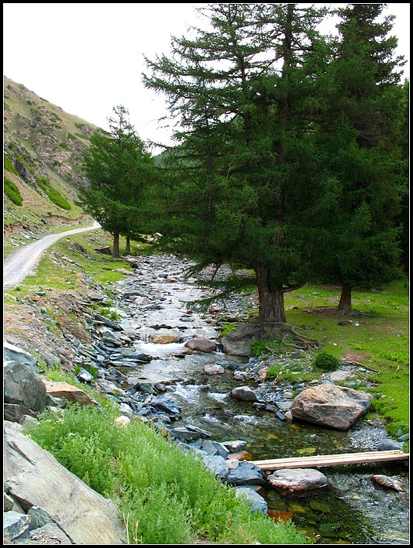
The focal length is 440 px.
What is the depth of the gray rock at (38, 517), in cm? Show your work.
Endpoints: (32, 505), (41, 527)
Real span ≈ 23.2 cm
Apparent span = √((41 − 32)² + (527 − 505)²) = 24 px
Distance = focal length × real span ÷ apparent span = 440 × 23.2 ÷ 24 = 425.3 cm
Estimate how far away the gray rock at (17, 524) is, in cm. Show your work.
Endpoints: (13, 511), (13, 541)
Real span ≈ 27.9 cm
Apparent span = 541 − 511 = 30 px
Distance = focal length × real span ÷ apparent span = 440 × 27.9 ÷ 30 = 409.2 cm
